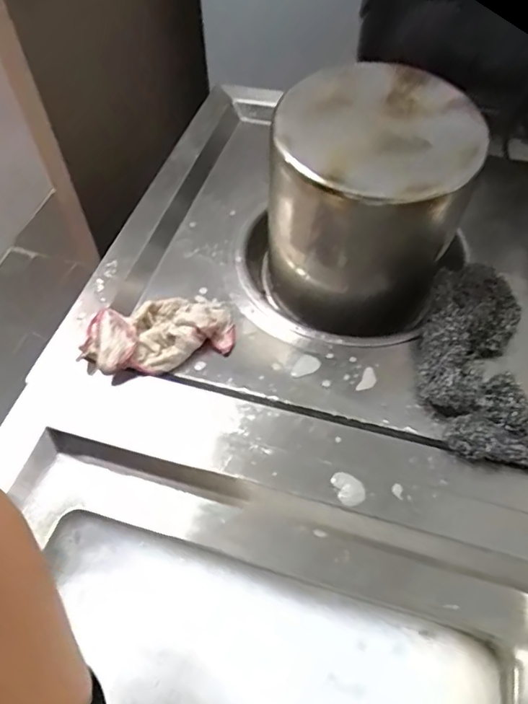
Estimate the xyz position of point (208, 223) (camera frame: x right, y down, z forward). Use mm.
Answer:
(-73, -167, 701)

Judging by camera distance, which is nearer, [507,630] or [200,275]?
[507,630]

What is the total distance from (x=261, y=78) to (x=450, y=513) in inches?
27.00

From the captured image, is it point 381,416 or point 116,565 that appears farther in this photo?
point 381,416

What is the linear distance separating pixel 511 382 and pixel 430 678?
26.6 centimetres

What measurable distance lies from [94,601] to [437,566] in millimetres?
302

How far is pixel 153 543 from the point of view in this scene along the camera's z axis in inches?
19.50

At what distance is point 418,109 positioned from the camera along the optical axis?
1.760ft

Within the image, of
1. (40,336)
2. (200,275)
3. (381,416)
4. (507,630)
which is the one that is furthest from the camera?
(40,336)

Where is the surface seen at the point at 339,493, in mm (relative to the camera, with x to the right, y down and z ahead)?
(66, 124, 473)

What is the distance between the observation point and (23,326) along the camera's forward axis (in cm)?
165.3

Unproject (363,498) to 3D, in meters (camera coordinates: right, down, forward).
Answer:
(0.087, 0.128, 0.471)

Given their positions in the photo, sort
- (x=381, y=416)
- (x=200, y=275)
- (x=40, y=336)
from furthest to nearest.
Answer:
(x=40, y=336), (x=200, y=275), (x=381, y=416)

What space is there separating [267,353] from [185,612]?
271mm

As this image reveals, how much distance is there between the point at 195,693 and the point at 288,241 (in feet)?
1.521

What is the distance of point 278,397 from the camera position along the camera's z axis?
1.844 feet

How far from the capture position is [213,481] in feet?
1.596

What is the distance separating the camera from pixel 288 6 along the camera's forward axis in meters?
0.722

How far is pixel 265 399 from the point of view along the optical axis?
554 mm

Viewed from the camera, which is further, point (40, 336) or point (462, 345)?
point (40, 336)

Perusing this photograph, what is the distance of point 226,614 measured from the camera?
0.465 metres

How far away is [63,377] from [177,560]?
223mm

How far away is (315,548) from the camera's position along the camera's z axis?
0.470 meters
